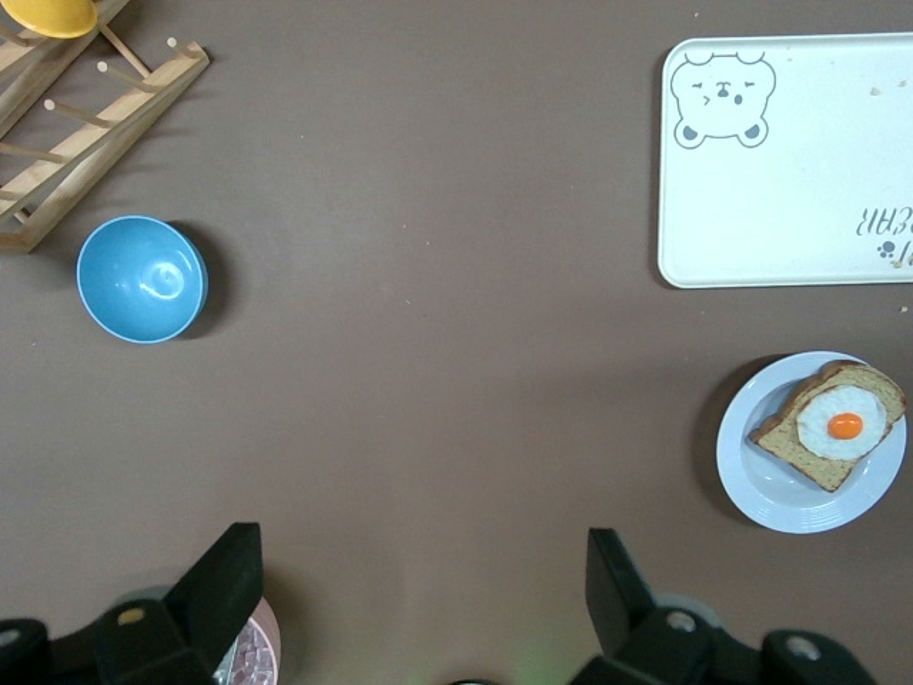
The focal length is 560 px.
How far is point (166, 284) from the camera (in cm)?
62.2
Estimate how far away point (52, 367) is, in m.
0.648
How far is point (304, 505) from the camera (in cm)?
67.7
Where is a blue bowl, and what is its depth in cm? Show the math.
Position in the image: (140, 271)
Opposite edges: (93, 231), (188, 326)
Span in pixels = √((188 − 93)² + (326 − 231)²) = 134 px
Real span ≈ 13.5 cm
Depth = focal length × real span ÷ span in pixels = 560 × 13.5 ÷ 134 = 56.4 cm
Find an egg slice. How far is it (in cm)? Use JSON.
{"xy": [845, 421], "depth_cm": 58.6}
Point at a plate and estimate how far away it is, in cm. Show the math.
Position in the image: (788, 132)
Opposite edges: (785, 36), (785, 284)
Span in pixels = 284 − 36 = 248 px
Real span ≈ 26.9 cm
Depth = focal length × real span ÷ span in pixels = 560 × 26.9 ÷ 248 = 60.7 cm
